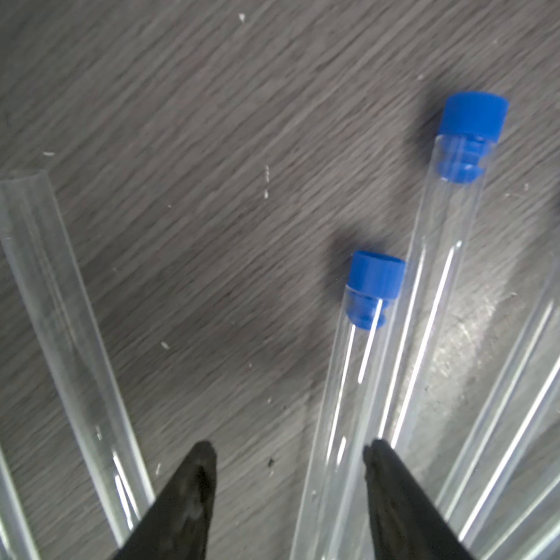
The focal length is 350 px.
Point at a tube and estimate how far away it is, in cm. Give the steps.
Location: (21, 202)
Endpoints: (47, 364), (103, 344)
Apparent size = √((103 - 47)² + (364 - 344)²) = 59 px
True size ≈ 1.9 cm
Depth = focal length × true size / apparent size = 350 × 1.9 / 59 = 11.3 cm
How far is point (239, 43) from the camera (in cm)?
9.7
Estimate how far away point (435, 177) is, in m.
0.10
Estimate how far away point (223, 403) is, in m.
0.12
